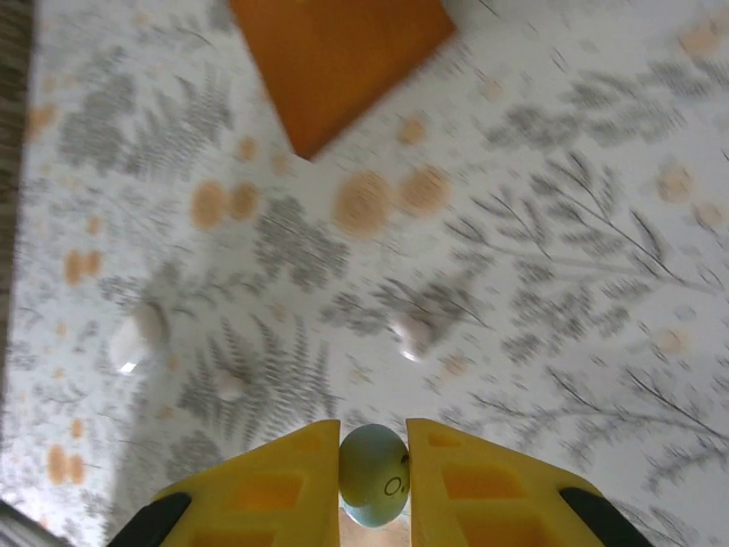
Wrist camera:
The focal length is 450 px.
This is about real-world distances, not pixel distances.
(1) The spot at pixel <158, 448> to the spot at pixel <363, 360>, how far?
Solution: It comes to 21.8 cm.
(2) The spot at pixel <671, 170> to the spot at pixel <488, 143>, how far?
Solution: It comes to 8.5 cm.
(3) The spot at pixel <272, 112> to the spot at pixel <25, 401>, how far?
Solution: It comes to 45.2 cm.
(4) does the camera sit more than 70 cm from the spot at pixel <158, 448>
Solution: no
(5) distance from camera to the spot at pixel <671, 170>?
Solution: Somewhere near 19.0 cm.
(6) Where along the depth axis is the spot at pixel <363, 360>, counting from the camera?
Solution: 26.6 cm from the camera.
